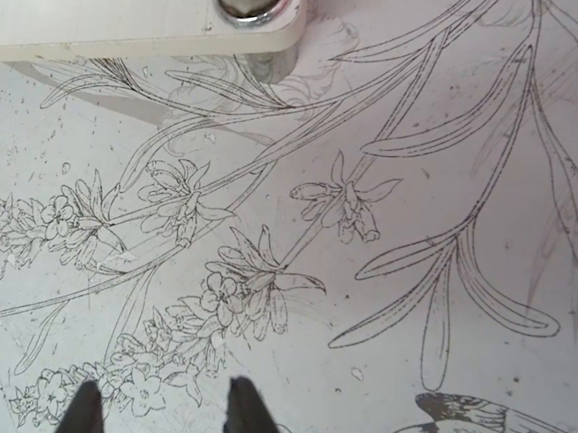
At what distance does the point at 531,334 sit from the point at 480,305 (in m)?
0.02

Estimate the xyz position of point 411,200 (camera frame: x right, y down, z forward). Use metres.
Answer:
(0.049, -0.008, 0.223)

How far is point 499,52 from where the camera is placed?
22.7 centimetres

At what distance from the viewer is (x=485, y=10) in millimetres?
229

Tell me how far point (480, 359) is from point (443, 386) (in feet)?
0.06

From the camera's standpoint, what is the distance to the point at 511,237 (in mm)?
218

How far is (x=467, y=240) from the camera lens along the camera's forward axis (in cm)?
21.9

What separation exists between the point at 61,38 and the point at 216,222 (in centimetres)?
11.0

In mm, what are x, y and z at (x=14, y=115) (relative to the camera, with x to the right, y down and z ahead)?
(-168, -57, 249)

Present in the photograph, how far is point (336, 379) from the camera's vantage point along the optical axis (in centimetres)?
21.7

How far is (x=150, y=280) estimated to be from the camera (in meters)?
0.23

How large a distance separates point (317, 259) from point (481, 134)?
8.5 cm

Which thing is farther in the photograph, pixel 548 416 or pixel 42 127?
pixel 42 127

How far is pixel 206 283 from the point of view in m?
0.23

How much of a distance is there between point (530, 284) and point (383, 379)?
0.07m

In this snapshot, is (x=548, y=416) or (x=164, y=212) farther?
(x=164, y=212)

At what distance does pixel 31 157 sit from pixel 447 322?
0.730 feet

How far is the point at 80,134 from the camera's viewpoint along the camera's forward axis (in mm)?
243

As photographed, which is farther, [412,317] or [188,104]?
[188,104]

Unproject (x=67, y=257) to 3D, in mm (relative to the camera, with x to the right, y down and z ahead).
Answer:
(-120, 22, 235)

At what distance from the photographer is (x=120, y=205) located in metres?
0.23
